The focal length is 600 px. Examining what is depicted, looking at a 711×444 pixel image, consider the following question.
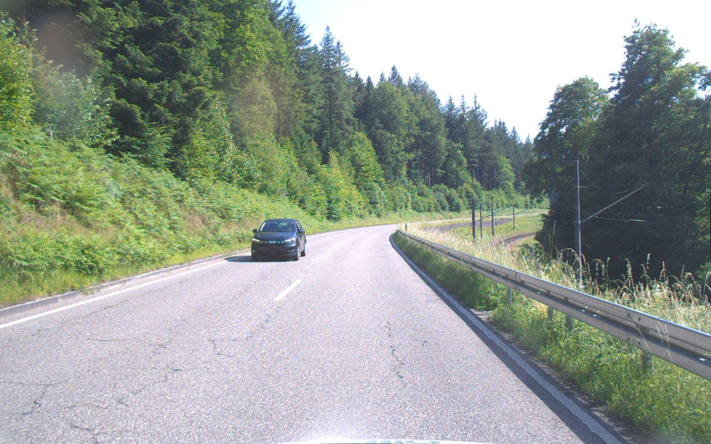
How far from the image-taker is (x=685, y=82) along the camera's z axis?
2314 inches

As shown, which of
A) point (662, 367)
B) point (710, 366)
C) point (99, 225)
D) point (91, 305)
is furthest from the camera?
point (99, 225)

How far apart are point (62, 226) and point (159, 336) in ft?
24.8

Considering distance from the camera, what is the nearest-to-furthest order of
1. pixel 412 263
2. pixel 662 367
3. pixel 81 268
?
pixel 662 367, pixel 81 268, pixel 412 263

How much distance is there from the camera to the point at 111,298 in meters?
11.8

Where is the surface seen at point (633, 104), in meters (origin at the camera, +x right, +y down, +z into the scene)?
(29.09, -11.64, 64.02)

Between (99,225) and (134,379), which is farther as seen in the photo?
(99,225)

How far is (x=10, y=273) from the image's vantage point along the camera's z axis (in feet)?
32.2

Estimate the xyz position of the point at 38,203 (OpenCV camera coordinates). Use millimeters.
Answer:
(-7521, -325, 13926)

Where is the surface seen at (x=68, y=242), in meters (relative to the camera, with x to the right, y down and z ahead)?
(-6.17, 0.48, 12.62)

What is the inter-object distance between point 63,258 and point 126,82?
1608 cm

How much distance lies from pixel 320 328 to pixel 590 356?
3.85 m

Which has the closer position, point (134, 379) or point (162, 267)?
point (134, 379)

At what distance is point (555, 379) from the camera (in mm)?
5951

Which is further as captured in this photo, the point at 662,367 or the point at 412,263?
the point at 412,263

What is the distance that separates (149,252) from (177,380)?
10709 millimetres

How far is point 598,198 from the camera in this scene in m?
60.6

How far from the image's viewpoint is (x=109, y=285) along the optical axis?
13.0 metres

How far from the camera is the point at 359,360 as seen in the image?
261 inches

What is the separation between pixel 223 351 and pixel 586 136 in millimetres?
75310

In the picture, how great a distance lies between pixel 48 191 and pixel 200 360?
9.44 m

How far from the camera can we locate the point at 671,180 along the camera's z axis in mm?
56586

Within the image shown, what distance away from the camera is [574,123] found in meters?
78.4
